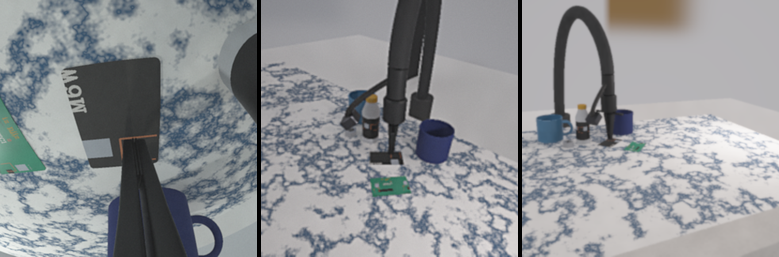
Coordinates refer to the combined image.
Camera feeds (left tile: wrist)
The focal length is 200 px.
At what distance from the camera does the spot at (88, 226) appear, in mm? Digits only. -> 241
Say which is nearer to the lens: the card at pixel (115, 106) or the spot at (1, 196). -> card at pixel (115, 106)
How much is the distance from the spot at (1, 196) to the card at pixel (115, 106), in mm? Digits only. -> 181
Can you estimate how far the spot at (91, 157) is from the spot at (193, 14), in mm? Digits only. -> 117
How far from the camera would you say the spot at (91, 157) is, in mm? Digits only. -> 146
